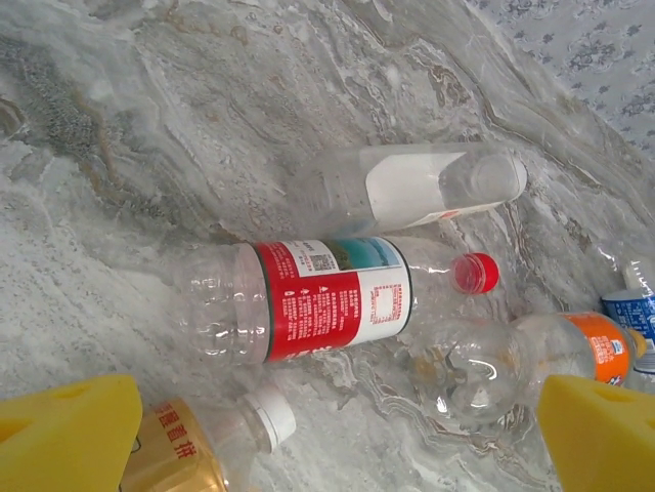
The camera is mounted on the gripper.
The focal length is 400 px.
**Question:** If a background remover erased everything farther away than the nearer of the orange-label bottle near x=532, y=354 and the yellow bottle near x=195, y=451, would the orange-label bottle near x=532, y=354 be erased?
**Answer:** yes

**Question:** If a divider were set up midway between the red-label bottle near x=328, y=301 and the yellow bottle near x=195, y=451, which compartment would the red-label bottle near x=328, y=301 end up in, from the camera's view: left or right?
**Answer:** right

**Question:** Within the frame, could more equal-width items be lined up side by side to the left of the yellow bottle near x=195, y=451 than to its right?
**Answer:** no

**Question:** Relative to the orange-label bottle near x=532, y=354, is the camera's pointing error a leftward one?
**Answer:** yes

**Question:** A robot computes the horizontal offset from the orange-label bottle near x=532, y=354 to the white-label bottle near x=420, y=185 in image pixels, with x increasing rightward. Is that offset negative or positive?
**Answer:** negative

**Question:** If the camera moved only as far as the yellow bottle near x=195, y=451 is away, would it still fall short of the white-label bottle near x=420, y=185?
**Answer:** yes

